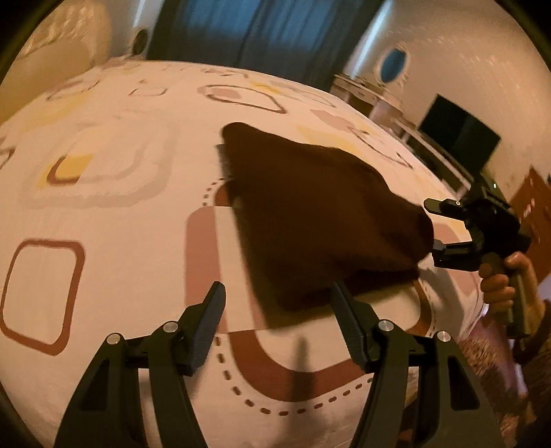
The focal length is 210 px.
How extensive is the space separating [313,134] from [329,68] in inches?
124.97

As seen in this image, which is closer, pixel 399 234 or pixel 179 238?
pixel 179 238

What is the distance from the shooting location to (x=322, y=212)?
19.7 cm

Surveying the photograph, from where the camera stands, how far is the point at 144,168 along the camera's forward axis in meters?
0.210

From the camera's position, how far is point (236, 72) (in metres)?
0.941

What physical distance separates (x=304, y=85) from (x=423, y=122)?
55.76 inches

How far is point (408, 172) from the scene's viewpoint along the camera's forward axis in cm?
58.5

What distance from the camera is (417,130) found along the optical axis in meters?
1.736

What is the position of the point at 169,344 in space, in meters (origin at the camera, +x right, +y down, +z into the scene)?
(-0.041, 0.043, 0.064)

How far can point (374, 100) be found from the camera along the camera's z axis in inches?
78.05

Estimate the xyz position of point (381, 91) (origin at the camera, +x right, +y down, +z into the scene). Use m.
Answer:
(1.404, -1.884, 2.131)

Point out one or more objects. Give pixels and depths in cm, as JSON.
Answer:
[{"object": "brown garment", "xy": [320, 220], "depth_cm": 19.0}, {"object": "bed", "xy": [114, 192], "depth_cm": 17.1}]

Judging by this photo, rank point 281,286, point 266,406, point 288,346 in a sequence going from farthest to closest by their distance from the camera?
1. point 281,286
2. point 288,346
3. point 266,406

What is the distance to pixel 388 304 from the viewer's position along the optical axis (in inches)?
7.52

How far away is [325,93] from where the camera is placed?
138.3 centimetres

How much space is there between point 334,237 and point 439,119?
2.345 meters

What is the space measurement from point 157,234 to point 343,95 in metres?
3.230

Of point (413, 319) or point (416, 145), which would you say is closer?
point (413, 319)
